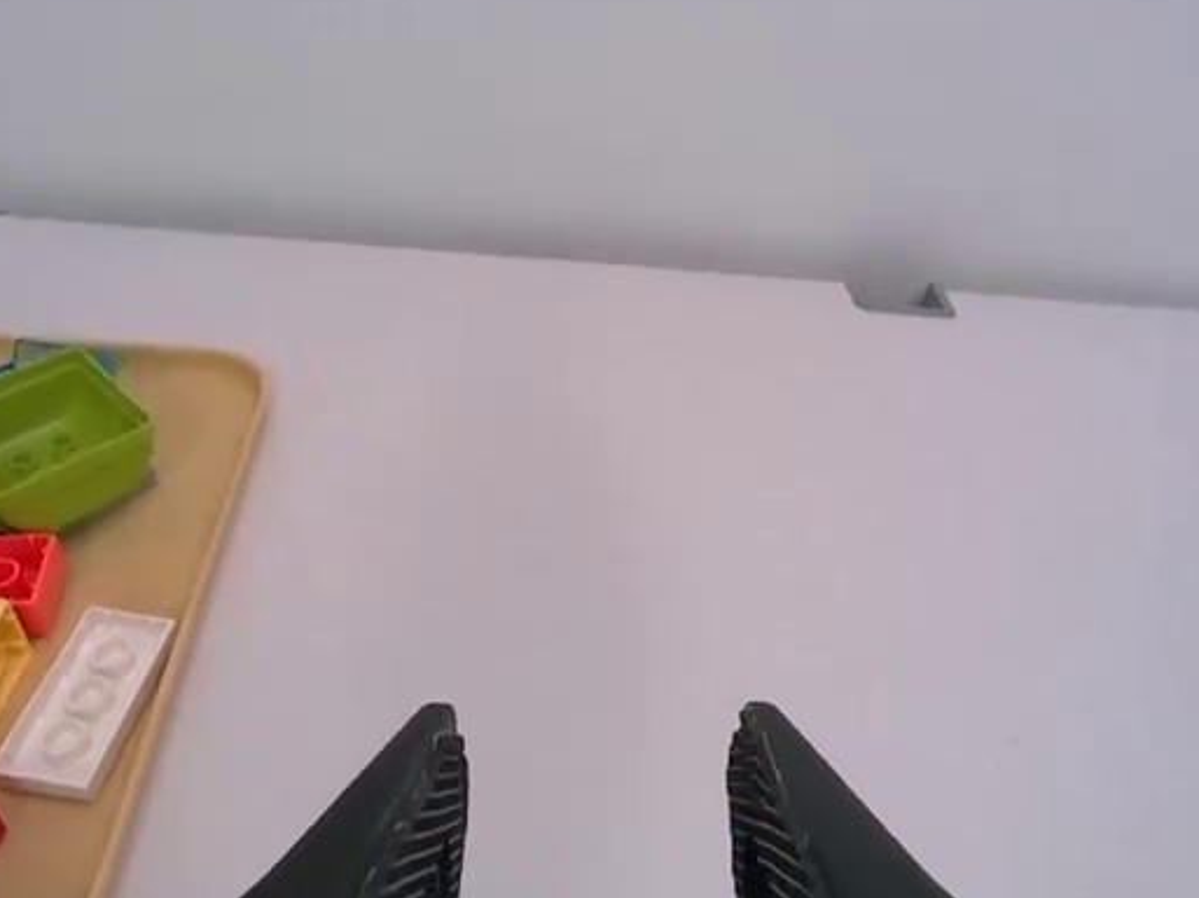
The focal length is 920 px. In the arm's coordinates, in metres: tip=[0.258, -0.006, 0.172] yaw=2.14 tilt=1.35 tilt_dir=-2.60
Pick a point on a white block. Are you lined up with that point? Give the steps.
White block: at (85, 705)
Spot straight below the gripper: below the image
Error right in the image ≈ -0.152 m
Error up in the image ≈ 0.127 m
Image right, in the arm's axes = (cos(yaw), sin(yaw)) = (cos(2.14), sin(2.14)) = (-0.539, 0.842)
Image up, in the arm's axes = (-sin(yaw), cos(yaw)) = (-0.842, -0.539)
Move = error right × image right + error up × image up = -0.152 × (-0.539, 0.842) + 0.127 × (-0.842, -0.539) = (-0.025, -0.196) m
New position = tip + move = (0.258, -0.006) + (-0.025, -0.196) = (0.233, -0.202) m
Distance to move = √((-0.025)² + (-0.196)²) = 0.198 m
Lined up (within 0.02 m)? 0.198 ≥ 0.02, so no
